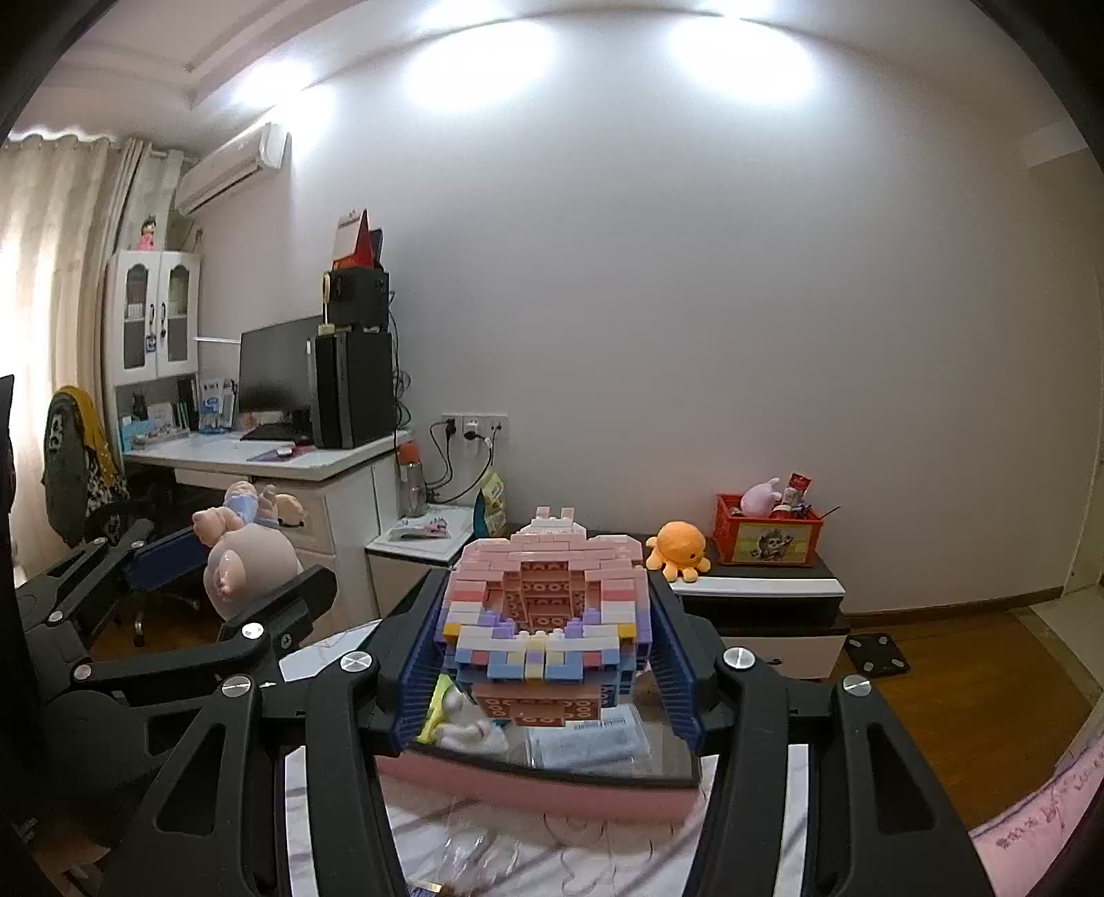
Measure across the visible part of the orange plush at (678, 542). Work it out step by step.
Physical size: about 15.8 cm
Edges: (677, 576), (679, 521)
Size in the image = sqrt((679 - 677)^2 + (576 - 521)^2) = 55 px
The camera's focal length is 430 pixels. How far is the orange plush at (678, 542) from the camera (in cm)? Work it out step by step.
Depth = focal length * physical size / size in the image = 430 * 15.8 / 55 = 123.5 cm
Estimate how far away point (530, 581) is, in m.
0.107
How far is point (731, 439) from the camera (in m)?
1.324
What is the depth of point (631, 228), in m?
1.214
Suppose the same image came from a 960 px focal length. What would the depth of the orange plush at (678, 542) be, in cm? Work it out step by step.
Depth = focal length * physical size / size in the image = 960 * 15.8 / 55 = 275.8 cm
